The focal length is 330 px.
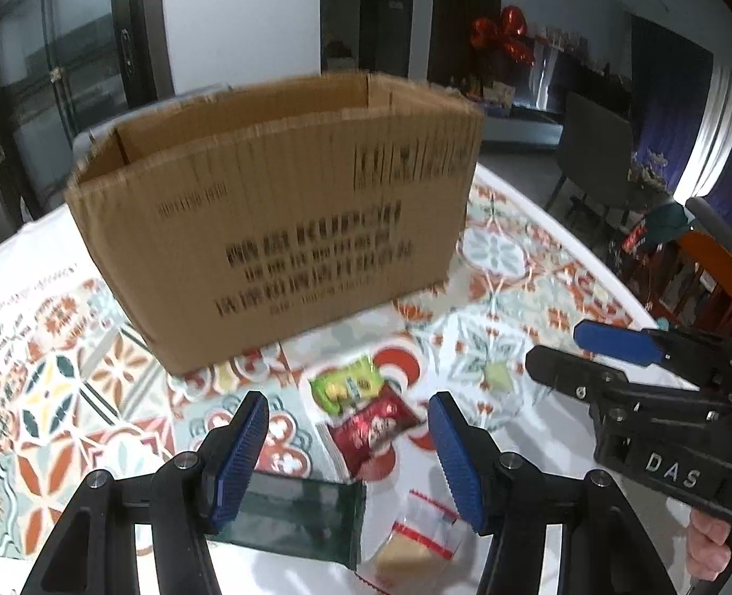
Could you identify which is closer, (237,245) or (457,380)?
(237,245)

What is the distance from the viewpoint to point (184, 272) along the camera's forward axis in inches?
5.77

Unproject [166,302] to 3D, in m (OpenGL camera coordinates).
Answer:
(-0.107, -0.002, -0.152)

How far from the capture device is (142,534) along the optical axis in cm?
12.4

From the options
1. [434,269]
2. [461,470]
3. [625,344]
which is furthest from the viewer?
[434,269]

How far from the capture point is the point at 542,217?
0.378 meters

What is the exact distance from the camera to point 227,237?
147mm

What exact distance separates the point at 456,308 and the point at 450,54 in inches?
101.81

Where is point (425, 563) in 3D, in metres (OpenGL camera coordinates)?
(0.034, -0.141, -0.129)

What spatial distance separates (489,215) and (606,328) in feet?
0.832

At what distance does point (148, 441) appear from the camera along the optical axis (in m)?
0.168

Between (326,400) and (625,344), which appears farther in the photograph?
(326,400)

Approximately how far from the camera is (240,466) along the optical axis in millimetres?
80

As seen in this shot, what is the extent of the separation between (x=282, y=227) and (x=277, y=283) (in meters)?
0.039

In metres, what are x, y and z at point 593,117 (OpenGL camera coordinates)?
(0.936, 0.746, -0.937)

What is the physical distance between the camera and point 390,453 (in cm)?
18.1

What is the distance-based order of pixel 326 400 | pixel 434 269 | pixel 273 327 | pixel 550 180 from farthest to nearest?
1. pixel 550 180
2. pixel 434 269
3. pixel 273 327
4. pixel 326 400

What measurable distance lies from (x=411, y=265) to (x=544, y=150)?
337.5 cm

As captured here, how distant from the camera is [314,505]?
14.7cm

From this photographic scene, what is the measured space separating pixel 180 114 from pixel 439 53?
252.9cm

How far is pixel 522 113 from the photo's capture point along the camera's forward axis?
7.570 feet

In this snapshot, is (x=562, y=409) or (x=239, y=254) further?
(x=562, y=409)

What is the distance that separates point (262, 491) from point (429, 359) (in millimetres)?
144
